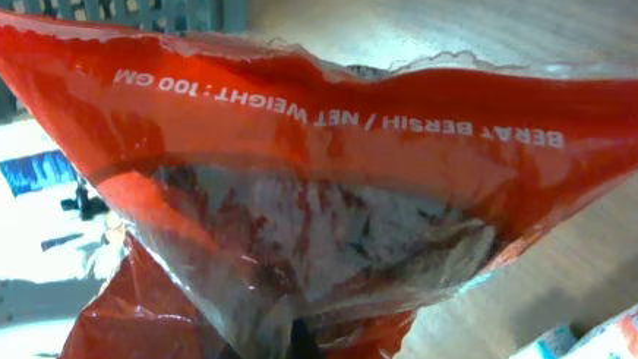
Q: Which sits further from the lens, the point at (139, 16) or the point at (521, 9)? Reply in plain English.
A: That would be the point at (139, 16).
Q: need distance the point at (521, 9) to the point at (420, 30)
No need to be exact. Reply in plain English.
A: Best guess: 7 centimetres.
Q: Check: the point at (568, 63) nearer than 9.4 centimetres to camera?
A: Nope
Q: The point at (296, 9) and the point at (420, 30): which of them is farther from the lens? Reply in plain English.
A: That would be the point at (296, 9).
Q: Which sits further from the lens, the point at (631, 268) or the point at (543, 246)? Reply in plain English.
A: The point at (543, 246) lies farther out.
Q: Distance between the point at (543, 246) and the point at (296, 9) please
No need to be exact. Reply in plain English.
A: It's about 27 centimetres.
